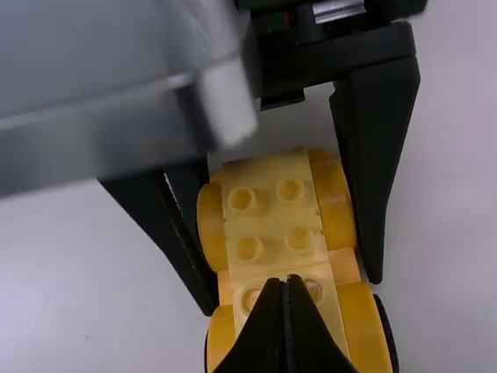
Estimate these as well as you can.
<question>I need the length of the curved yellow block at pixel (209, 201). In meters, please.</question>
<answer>0.030 m</answer>
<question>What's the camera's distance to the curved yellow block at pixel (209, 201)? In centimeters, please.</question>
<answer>11.7 cm</answer>
